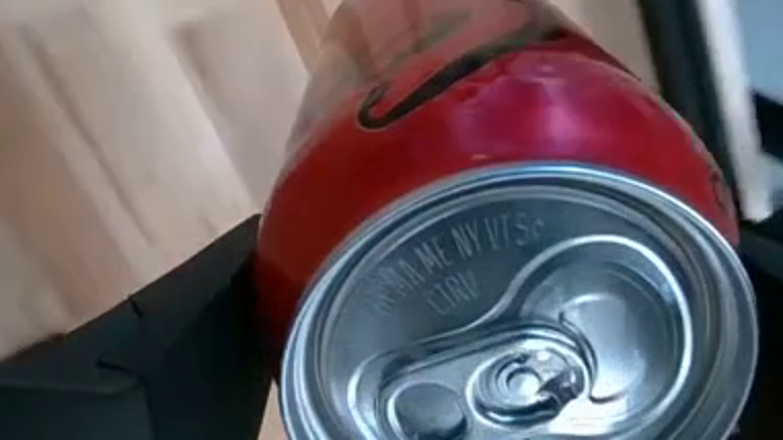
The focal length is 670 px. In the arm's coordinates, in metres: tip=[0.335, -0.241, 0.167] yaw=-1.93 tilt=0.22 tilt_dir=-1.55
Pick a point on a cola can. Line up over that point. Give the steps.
Cola can: at (506, 305)
Going straight down, the gripper lands at: (504, 239)
Offset right in the picture: about -0.010 m
Offset up in the picture: about 0.009 m, ignoring height (the point only appears below the landing spot because of the viewpoint)
Picture right, in the arm's axes = (cos(yaw), sin(yaw)) = (cos(-1.93), sin(-1.93)) = (-0.352, -0.936)
Picture up, in the arm's axes = (-sin(yaw), cos(yaw)) = (0.936, -0.352)
Move = offset right * picture right + offset up * picture up = -0.010 * (-0.352, -0.936) + 0.009 * (0.936, -0.352) = (0.012, 0.006) m
New position = tip + move = (0.335, -0.241) + (0.012, 0.006) = (0.347, -0.235) m
Length of the move = sqrt(0.012^2 + 0.006^2) = 0.013 m
Lined up to begin with (within 0.02 m)? 0.013 < 0.02, so yes
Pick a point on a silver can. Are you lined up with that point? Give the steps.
Silver can: at (520, 360)
Going straight down, the gripper lands at: (504, 239)
Offset right in the picture: about -0.008 m, ignoring height (the point only appears right of the landing spot because of the viewpoint)
Offset up in the picture: about 0.002 m
Picture right, in the arm's axes = (cos(yaw), sin(yaw)) = (cos(-1.93), sin(-1.93)) = (-0.352, -0.936)
Picture up, in the arm's axes = (-sin(yaw), cos(yaw)) = (0.936, -0.352)
Move = offset right * picture right + offset up * picture up = -0.008 * (-0.352, -0.936) + 0.002 * (0.936, -0.352) = (0.005, 0.007) m
New position = tip + move = (0.335, -0.241) + (0.005, 0.007) = (0.340, -0.234) m
Length of the move = sqrt(0.005^2 + 0.007^2) = 0.009 m
Lined up (within 0.02 m)? 0.009 < 0.02, so yes
